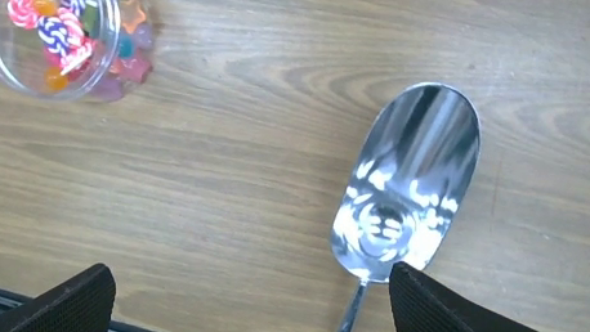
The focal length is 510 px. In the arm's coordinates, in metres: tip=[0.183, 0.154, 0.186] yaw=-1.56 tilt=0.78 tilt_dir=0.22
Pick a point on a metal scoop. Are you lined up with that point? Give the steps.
Metal scoop: pixel (412, 173)
Where the gripper would land if lowered vertically: (315, 207)
Gap right in the picture ≈ 0.055 m
Gap up in the picture ≈ 0.024 m
Picture right, in the arm's axes = (cos(yaw), sin(yaw)) = (cos(-1.56), sin(-1.56)) = (0.011, -1.000)
Picture up, in the arm's axes = (-sin(yaw), cos(yaw)) = (1.000, 0.011)
Move = gap right × picture right + gap up × picture up = 0.055 × (0.011, -1.000) + 0.024 × (1.000, 0.011) = (0.025, -0.055) m
Goal = tip + move = (0.183, 0.154) + (0.025, -0.055) = (0.208, 0.099) m
Distance to move = √(0.025² + (-0.055)²) = 0.060 m
Lined up (within 0.02 m)? 0.060 ≥ 0.02, so no
